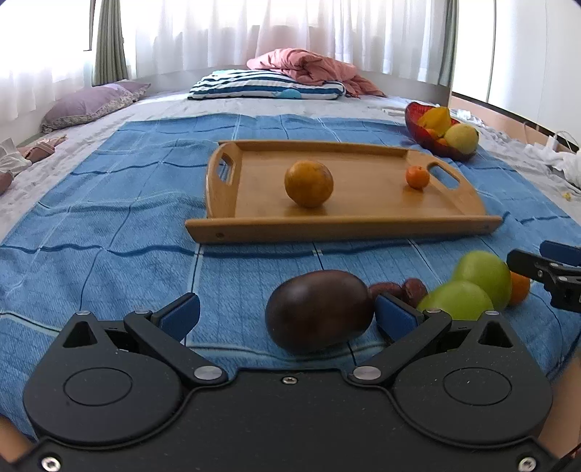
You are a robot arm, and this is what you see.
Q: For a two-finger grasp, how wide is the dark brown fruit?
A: ~2.4 inches
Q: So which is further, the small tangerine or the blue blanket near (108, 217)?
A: The small tangerine
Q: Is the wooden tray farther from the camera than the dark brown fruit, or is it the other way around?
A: The wooden tray
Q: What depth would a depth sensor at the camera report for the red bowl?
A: ~21.7 inches
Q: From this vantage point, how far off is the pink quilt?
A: ~42.1 inches
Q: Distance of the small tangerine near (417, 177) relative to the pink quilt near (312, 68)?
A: ~38.2 inches
